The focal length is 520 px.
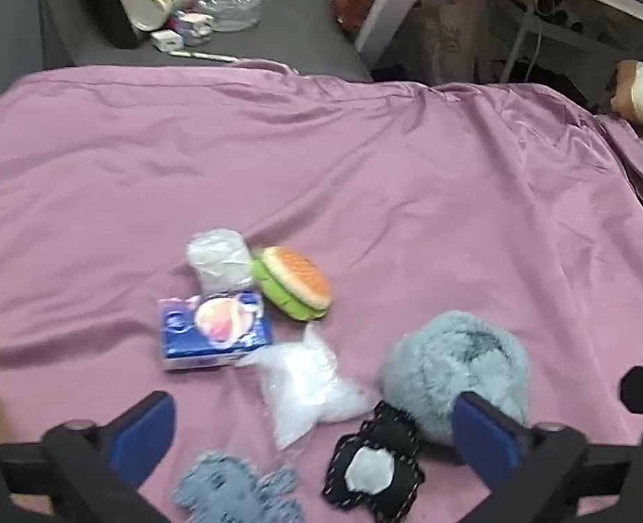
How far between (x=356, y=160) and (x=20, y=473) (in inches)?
17.63

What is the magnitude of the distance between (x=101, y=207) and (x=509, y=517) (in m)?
0.42

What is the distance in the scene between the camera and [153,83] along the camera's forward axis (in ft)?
1.81

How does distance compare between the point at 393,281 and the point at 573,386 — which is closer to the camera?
the point at 573,386

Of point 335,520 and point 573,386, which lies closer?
point 335,520

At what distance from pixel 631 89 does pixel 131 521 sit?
2.656ft

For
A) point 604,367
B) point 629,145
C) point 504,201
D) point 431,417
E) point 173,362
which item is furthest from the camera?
point 629,145

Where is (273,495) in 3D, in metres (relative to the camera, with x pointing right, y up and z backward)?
(-0.028, -0.137, -0.280)

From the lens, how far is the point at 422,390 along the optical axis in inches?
11.03

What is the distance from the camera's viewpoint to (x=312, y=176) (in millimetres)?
483

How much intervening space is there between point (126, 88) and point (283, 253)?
0.33 meters

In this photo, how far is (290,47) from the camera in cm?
79.3

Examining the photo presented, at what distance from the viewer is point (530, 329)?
0.38m

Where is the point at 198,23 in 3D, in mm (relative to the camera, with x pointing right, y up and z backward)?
(-194, 379, -740)

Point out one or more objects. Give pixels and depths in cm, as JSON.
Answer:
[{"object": "pink bedsheet", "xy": [391, 176], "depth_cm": 50.0}, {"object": "grey knitted toy", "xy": [239, 497], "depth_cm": 26.5}, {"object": "burger plush", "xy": [292, 283], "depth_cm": 35.3}, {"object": "black felt toy", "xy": [377, 469], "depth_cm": 27.6}, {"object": "blue tissue pack", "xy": [215, 331], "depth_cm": 33.1}]

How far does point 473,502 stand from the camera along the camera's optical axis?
0.945ft

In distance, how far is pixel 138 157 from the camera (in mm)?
460

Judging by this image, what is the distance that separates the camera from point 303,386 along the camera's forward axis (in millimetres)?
305
